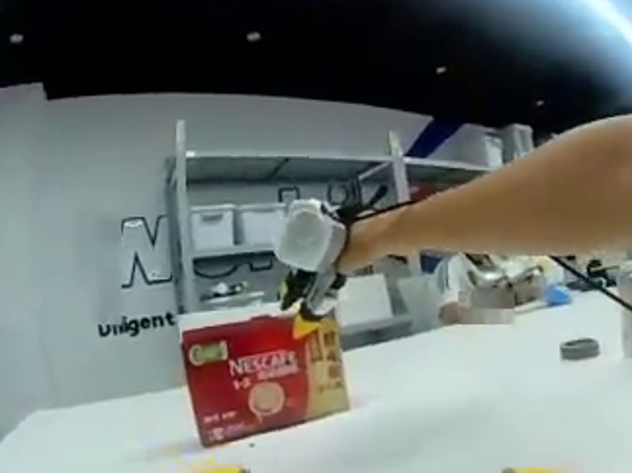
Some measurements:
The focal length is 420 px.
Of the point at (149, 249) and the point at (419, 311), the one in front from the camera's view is the point at (419, 311).
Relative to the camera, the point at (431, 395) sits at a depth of sixty-two centimetres.
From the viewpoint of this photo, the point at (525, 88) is three hundred fifty centimetres away.
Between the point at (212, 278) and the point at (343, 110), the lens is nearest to the point at (212, 278).
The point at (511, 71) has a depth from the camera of three hundred nineteen centimetres.
